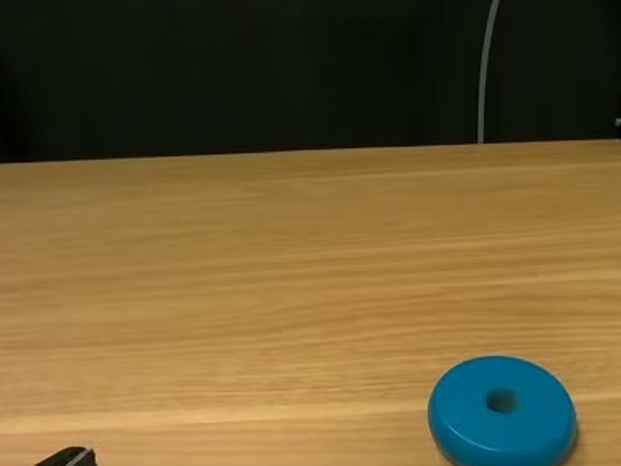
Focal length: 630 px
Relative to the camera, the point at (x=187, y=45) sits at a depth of 0.67 metres.
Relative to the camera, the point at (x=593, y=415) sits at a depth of 0.28 metres.
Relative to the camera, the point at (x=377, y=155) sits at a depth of 0.59 metres.
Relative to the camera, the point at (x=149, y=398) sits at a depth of 0.33 metres.
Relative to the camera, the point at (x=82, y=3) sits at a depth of 0.66 metres.
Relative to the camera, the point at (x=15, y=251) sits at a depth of 0.49 metres.
